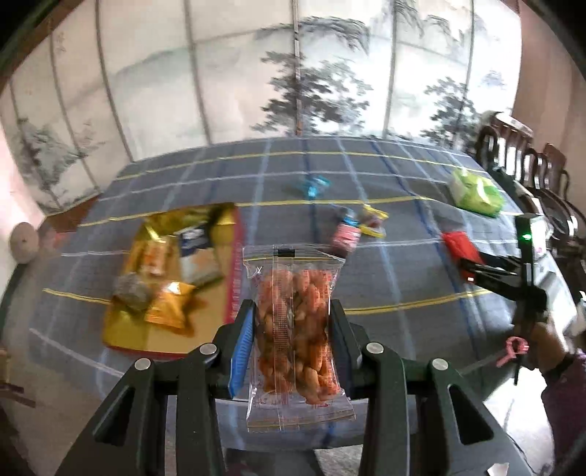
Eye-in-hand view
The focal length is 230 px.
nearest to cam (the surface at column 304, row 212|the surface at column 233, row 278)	The surface at column 233, row 278
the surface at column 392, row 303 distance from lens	26.9 centimeters
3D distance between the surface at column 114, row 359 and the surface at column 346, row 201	47.2 centimeters
